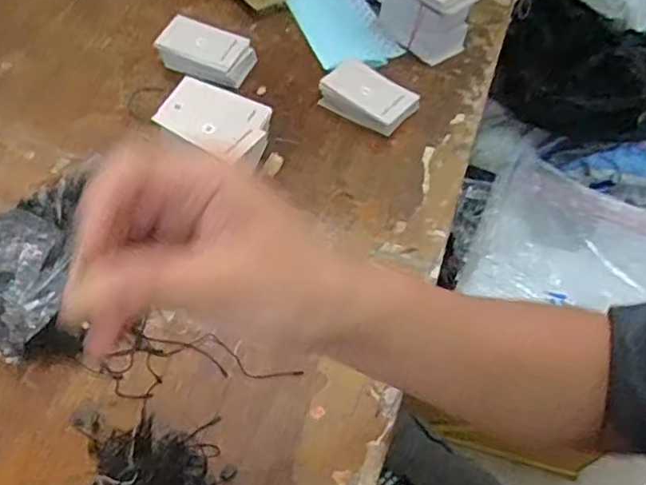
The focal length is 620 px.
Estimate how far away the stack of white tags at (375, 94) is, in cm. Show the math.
Opposite edges: (324, 75), (405, 121)
Real span ≈ 9.0 cm
Span in pixels = √((405 - 324)² + (121 - 75)²) = 93 px
Distance = focal length × real span / span in pixels = 620 × 9.0 / 93 = 60.0 cm
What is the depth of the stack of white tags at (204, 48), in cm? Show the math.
Opposite edges: (156, 37), (252, 70)
Real span ≈ 10.2 cm
Span in pixels = √((252 - 156)² + (70 - 37)²) = 102 px
Distance = focal length × real span / span in pixels = 620 × 10.2 / 102 = 62.0 cm
